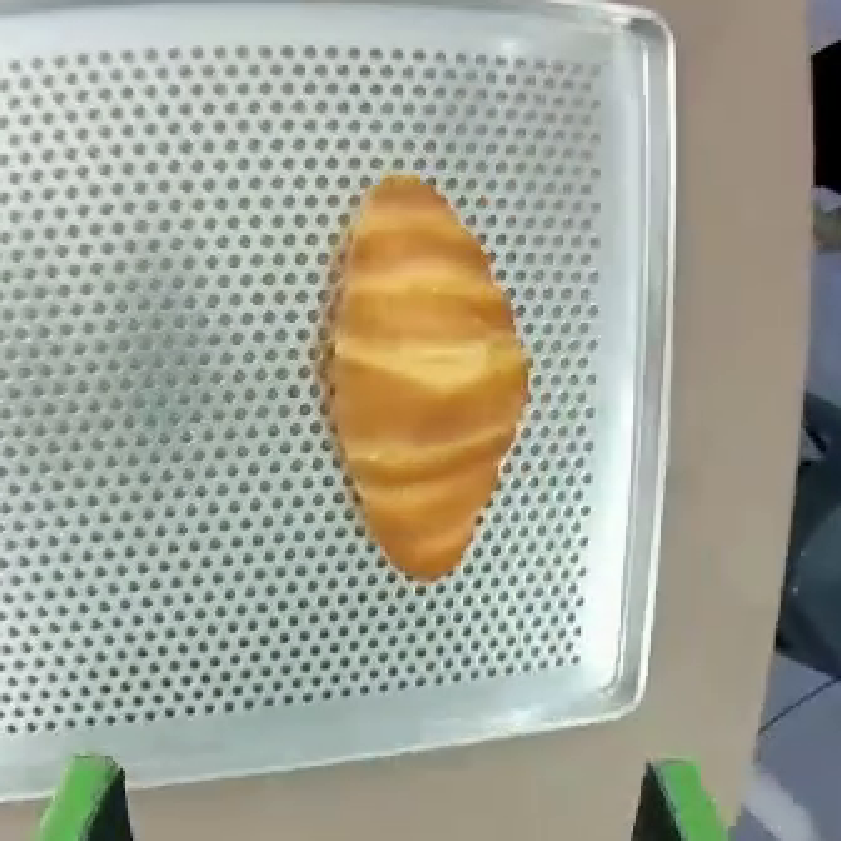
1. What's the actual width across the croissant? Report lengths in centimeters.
7.2 centimetres.
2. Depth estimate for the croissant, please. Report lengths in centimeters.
29.0 centimetres.
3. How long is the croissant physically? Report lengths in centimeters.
12.7 centimetres.
